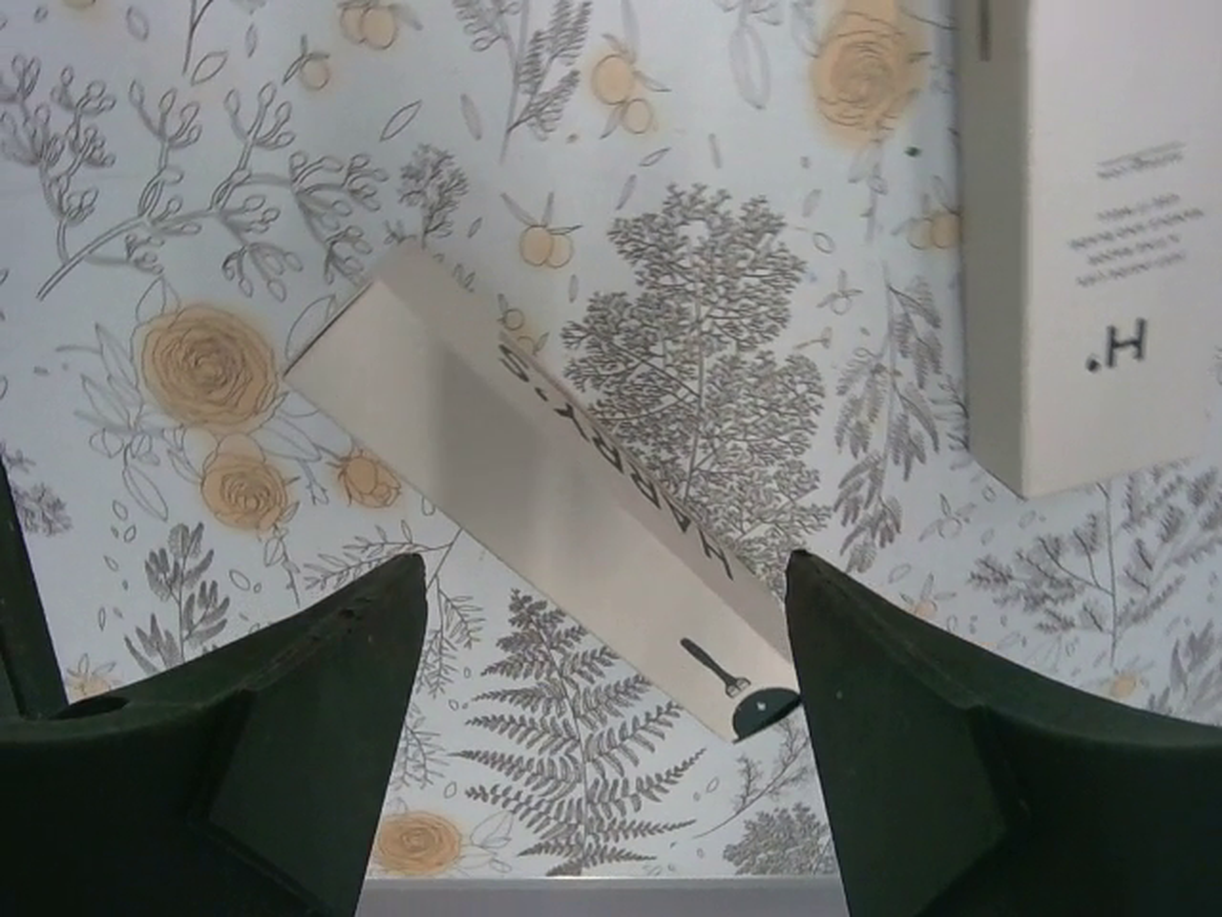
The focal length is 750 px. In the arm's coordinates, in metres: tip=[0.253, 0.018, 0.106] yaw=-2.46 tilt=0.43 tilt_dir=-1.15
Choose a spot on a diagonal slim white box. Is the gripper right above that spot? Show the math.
Diagonal slim white box: pixel (545, 507)
Where the gripper would land: (587, 473)
Gap right in the picture ≈ -0.011 m
Gap up in the picture ≈ -0.008 m
Picture right, in the arm's axes = (cos(yaw), sin(yaw)) = (cos(-2.46), sin(-2.46)) = (-0.777, -0.630)
Picture up, in the arm's axes = (-sin(yaw), cos(yaw)) = (0.630, -0.777)
Move = gap right × picture right + gap up × picture up = -0.011 × (-0.777, -0.630) + (-0.008) × (0.630, -0.777) = (0.004, 0.013) m
Goal = tip + move = (0.253, 0.018) + (0.004, 0.013) = (0.257, 0.031) m
Length of the move = √(0.004² + 0.013²) = 0.014 m
Lined up (within 0.02 m)? 0.014 < 0.02, so yes
